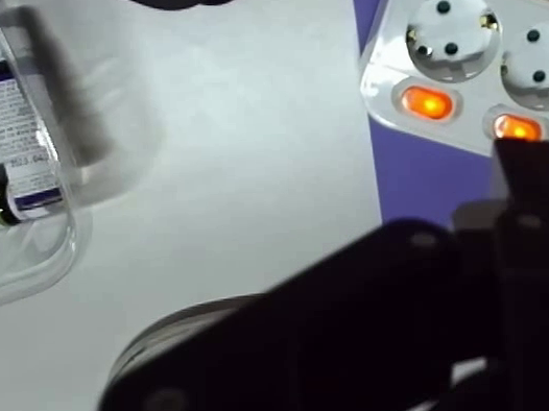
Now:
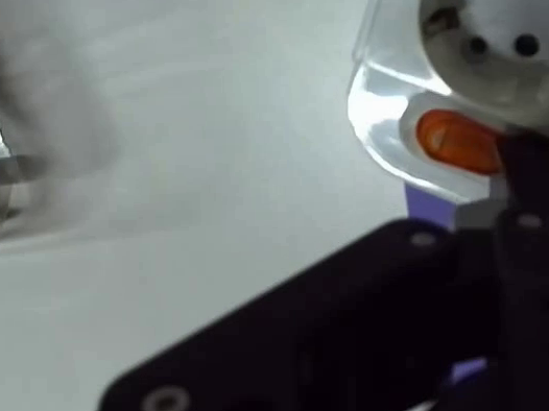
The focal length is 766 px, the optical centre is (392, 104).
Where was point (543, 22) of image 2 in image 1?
[459, 36]
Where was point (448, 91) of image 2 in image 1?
[421, 76]
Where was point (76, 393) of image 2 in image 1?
[117, 319]
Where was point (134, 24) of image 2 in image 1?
[183, 48]
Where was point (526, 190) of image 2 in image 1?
on the gripper
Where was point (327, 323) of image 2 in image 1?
on the gripper
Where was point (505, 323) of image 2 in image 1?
on the gripper
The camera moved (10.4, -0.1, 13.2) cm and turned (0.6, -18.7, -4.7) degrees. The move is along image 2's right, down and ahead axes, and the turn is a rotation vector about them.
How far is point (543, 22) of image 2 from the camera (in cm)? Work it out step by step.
Same point in image 1: (459, 36)
Lens distortion: small
Without the rotation = (459, 36) rotated by (-0.6, 18.7, 4.7) degrees = (734, 56)
Shift in x = 734 - 543 = 191 px
Pixels from centre = 734 - 392 = 342 px
Depth = (focal length × move right - pixels from centre × move ahead) / shift = (766 × 10.4 - 342 × 13.2) / 191 = (7966.4 - 4514.4) / 191 = 3452 / 191 = 18.1 cm
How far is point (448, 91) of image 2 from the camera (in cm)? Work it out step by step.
Same point in image 1: (421, 76)
Lens distortion: small
Without the rotation = (421, 76) rotated by (-0.6, 18.7, 4.7) degrees = (686, 96)
Shift in x = 686 - 448 = 238 px
Pixels from centre = 686 - 392 = 294 px
Depth = (focal length × move right - pixels from centre × move ahead) / shift = (766 × 10.4 - 294 × 13.2) / 238 = (7966.4 - 3880.8) / 238 = 4085.6 / 238 = 17.2 cm
